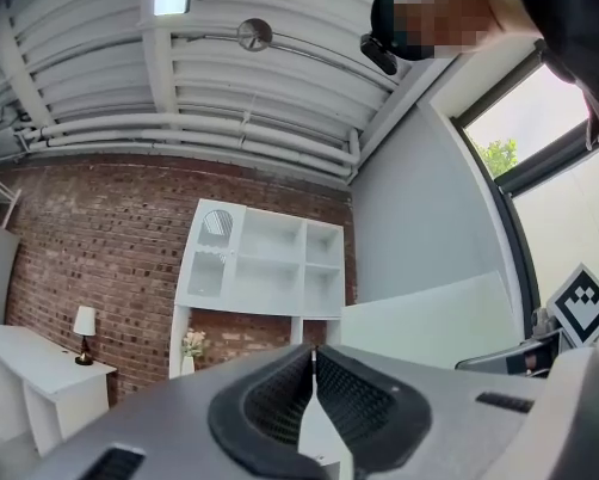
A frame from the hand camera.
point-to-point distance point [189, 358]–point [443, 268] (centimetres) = 156
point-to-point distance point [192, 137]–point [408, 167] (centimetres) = 175
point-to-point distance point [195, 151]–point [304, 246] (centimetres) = 134
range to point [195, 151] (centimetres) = 147
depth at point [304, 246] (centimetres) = 119
